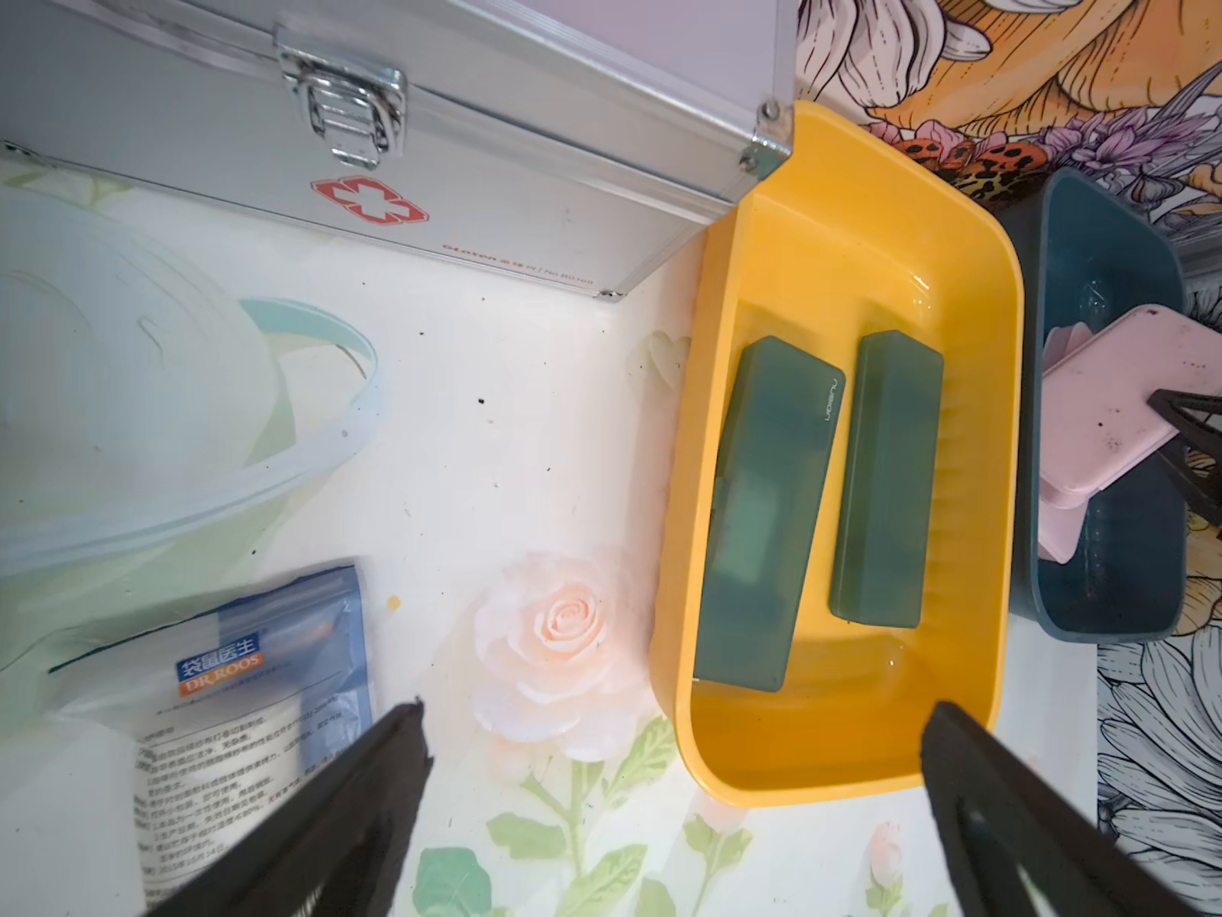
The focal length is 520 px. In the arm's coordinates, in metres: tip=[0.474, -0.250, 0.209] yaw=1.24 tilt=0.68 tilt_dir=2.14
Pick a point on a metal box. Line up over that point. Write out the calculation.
Metal box: at (521, 160)
Spot straight below the gripper: (511, 562)
Gap right in the image ≈ -0.016 m
Gap up in the image ≈ 0.145 m
Image right, in the arm's axes = (cos(yaw), sin(yaw)) = (cos(1.24), sin(1.24)) = (0.325, 0.946)
Image up, in the arm's axes = (-sin(yaw), cos(yaw)) = (-0.946, 0.325)
Move = gap right × image right + gap up × image up = -0.016 × (0.325, 0.946) + 0.145 × (-0.946, 0.325) = (-0.142, 0.032) m
Goal = tip + move = (0.474, -0.250) + (-0.142, 0.032) = (0.332, -0.218) m
Distance to move = √((-0.142)² + 0.032²) = 0.146 m
Already lined up (within 0.02 m)? 0.146 ≥ 0.02, so no
